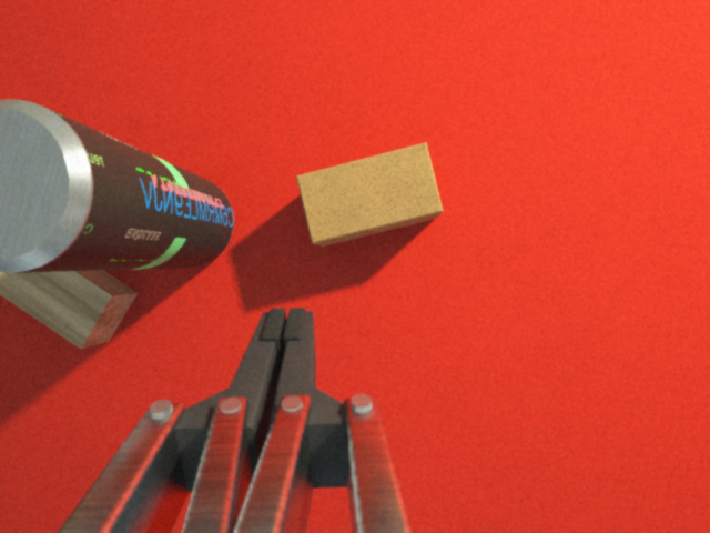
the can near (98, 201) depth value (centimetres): 14.2
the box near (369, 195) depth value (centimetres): 22.5
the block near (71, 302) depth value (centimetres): 25.0
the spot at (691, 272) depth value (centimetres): 24.8
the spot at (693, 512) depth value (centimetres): 24.9
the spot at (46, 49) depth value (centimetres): 27.6
